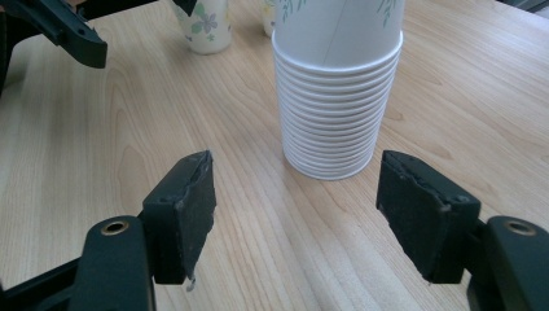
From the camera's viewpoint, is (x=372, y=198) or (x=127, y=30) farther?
(x=127, y=30)

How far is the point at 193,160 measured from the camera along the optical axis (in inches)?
3.70

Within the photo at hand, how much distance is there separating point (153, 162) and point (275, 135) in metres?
0.10

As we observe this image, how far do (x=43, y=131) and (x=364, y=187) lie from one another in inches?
12.06

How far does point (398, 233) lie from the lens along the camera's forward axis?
0.289 feet

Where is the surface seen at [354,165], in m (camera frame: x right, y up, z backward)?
(0.057, -0.007, -0.199)

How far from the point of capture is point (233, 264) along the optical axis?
17.5cm

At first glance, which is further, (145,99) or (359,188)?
(145,99)

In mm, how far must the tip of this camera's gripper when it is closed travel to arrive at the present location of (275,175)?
104

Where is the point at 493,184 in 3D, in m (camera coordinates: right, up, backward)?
(0.152, -0.020, -0.193)

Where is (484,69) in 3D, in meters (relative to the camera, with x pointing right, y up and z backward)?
(0.208, 0.085, -0.274)

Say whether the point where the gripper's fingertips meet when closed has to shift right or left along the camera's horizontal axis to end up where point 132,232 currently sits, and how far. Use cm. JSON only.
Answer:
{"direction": "left", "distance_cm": 4.2}

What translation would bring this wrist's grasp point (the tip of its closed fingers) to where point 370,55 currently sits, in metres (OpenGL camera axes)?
(0.038, 0.055, -0.022)

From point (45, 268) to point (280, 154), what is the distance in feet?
0.59

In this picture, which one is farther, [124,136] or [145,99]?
[145,99]

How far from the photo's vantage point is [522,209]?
0.591 feet

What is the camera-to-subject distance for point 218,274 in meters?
0.17

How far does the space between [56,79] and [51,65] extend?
0.140ft

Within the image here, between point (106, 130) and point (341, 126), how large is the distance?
0.22 metres

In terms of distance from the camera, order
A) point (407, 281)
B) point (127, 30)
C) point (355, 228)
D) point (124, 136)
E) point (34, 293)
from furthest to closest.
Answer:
point (127, 30) > point (124, 136) > point (355, 228) > point (407, 281) > point (34, 293)

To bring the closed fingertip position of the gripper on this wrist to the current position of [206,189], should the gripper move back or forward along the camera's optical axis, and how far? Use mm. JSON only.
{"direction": "back", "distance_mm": 22}

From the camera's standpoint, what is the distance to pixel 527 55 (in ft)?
0.93

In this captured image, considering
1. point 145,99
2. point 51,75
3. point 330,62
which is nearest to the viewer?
point 330,62

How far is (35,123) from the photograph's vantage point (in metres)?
0.29

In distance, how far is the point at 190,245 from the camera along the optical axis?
0.08 meters

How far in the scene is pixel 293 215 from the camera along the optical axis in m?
0.19
